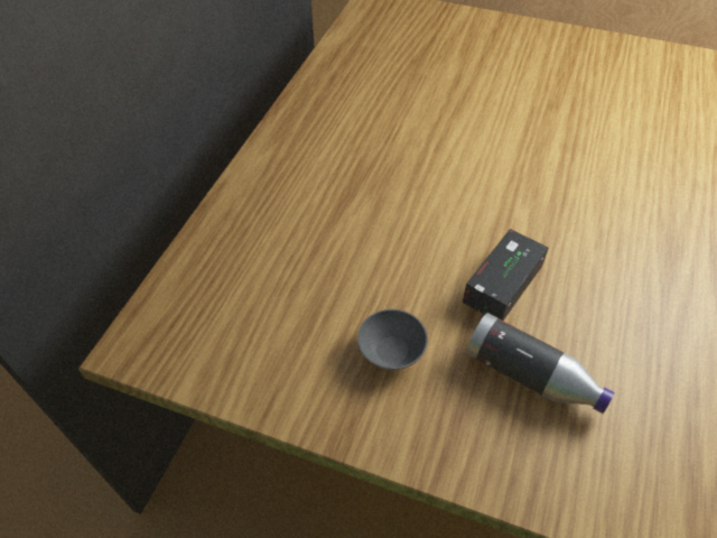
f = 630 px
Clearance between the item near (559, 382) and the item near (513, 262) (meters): 0.02 m
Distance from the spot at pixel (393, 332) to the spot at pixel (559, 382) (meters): 0.22 m
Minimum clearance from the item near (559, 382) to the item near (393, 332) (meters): 0.05 m
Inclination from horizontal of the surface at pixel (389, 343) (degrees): 1 degree
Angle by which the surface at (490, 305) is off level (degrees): 90 degrees
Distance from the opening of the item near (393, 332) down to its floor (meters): 0.03 m
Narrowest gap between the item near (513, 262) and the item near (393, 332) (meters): 0.08 m
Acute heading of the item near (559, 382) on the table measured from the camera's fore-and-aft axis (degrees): 55 degrees
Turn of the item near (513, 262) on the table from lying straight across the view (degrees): 53 degrees
